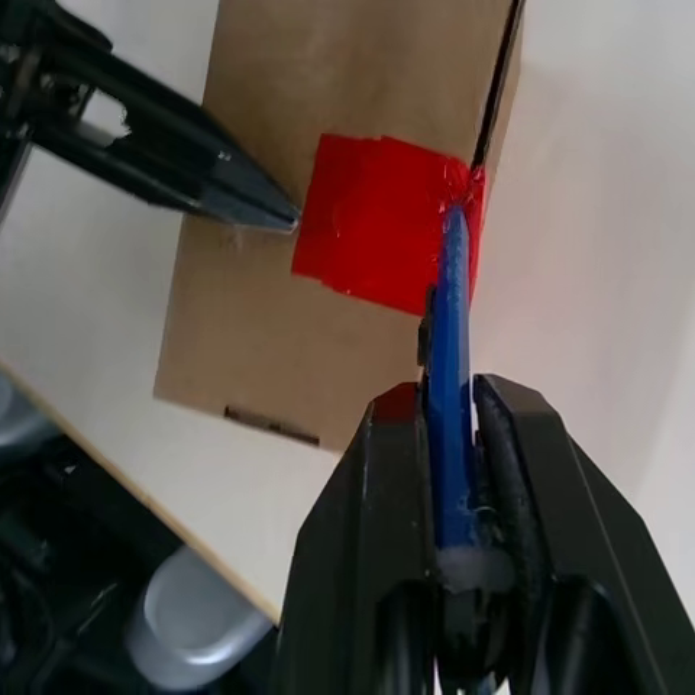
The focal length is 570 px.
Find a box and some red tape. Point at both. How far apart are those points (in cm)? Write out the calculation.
Box: pixel (270, 351), depth ~ 14.9 cm
Red tape: pixel (378, 174), depth ~ 14.0 cm
Gap in the image plane ~ 5.2 cm
Depth gap = 14.9 - 14.0 = 0.9 cm
Distance = sqrt(gap in the image plane**2 + depth gap**2) = sqrt(5.2**2 + 0.9**2) = 5.3 cm
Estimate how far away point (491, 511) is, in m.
0.069
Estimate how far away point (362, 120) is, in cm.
14.0
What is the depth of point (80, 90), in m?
0.141
